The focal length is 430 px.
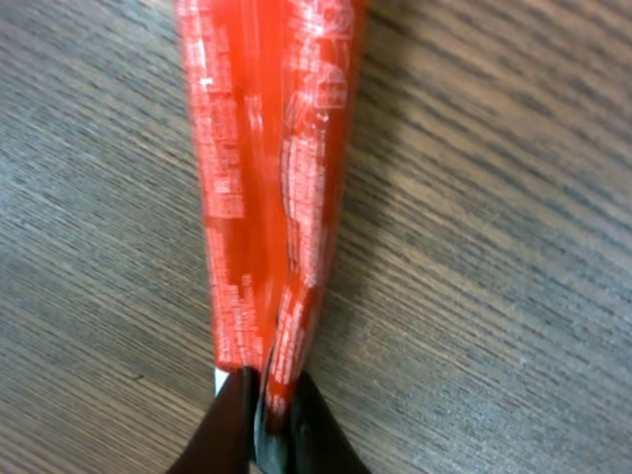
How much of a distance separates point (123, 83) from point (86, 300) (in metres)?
0.052

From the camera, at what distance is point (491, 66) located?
0.071m

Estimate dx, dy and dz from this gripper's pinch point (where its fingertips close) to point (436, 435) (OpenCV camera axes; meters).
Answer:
(0.037, 0.010, 0.005)

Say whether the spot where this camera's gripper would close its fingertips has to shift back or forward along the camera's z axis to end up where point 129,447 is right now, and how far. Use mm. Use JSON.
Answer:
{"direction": "forward", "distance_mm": 20}

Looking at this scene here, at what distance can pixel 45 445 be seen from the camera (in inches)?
4.71

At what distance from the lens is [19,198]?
0.089m

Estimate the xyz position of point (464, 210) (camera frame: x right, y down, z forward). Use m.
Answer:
(0.026, -0.005, 0.080)

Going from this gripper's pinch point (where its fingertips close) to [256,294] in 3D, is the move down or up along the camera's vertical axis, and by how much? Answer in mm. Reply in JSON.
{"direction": "up", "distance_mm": 23}

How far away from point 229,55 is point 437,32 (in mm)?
34

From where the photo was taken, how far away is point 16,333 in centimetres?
10.4

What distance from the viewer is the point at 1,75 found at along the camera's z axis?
8.0 cm

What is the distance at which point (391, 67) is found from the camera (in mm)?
72

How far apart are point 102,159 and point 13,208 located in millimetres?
28

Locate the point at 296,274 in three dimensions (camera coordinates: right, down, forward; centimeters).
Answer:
(-0.4, 0.7, 8.2)

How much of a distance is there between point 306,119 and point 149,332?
0.063 meters

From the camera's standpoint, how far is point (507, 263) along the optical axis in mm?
83

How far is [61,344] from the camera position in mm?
104

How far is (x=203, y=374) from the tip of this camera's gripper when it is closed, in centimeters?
1.8

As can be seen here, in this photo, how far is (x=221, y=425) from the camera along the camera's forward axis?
0.067 metres

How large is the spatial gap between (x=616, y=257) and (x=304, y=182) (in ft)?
0.185

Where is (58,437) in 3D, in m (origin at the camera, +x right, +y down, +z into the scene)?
(-0.075, 0.059, 0.117)

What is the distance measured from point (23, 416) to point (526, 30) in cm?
15.2
